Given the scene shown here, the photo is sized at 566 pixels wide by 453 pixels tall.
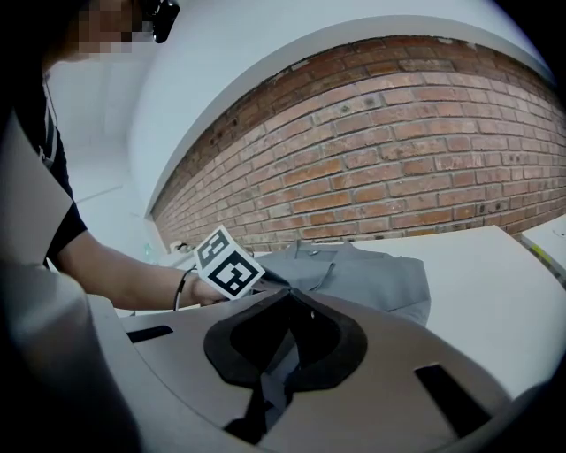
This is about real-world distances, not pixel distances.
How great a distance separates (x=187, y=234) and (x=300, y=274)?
1301 millimetres

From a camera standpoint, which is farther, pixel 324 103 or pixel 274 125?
pixel 274 125

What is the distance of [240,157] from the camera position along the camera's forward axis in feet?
1.85

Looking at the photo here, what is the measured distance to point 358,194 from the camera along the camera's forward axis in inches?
16.73

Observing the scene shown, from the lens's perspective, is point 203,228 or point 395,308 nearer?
point 395,308

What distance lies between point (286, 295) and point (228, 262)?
0.10m

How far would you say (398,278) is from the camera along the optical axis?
0.21 meters

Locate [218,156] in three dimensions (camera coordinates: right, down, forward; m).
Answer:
(-0.384, -0.372, 0.616)

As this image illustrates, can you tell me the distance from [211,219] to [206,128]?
1.867 ft

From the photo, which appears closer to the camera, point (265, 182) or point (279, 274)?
point (279, 274)

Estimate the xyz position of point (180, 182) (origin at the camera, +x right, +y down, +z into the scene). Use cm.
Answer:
(-88.8, -34.8, 87.4)

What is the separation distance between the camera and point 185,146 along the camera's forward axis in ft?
1.93

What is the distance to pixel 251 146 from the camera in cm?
52.1

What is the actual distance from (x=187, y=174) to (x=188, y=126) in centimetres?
44.6

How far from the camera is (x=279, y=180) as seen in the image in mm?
529

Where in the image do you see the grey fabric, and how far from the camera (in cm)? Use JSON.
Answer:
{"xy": [371, 274], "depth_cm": 25.1}

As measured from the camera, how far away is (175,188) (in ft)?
3.11

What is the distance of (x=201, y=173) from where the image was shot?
28.59 inches
